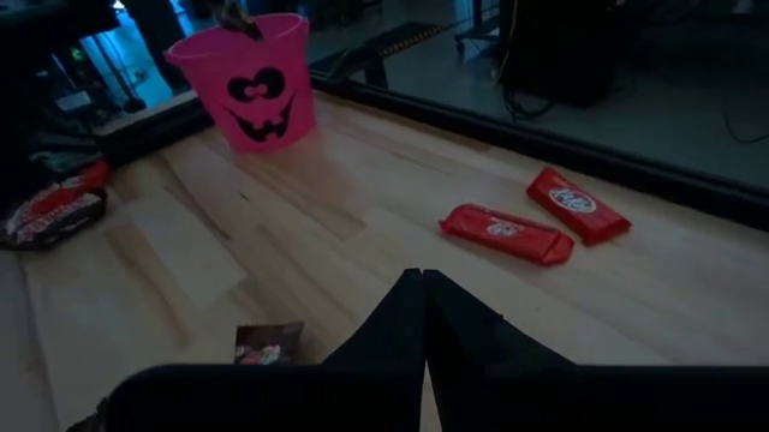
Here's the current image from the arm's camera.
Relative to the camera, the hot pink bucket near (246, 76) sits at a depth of 39.2 centimeters.
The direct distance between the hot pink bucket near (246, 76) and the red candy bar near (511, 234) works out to 30.1 centimeters.
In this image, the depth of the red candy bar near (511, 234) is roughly 27.4 centimeters.
